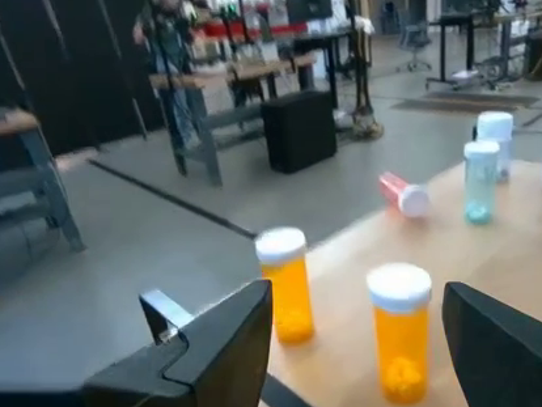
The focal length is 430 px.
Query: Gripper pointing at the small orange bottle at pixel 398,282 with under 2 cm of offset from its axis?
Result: No
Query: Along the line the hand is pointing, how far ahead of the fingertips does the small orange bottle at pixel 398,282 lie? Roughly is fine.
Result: 6 cm
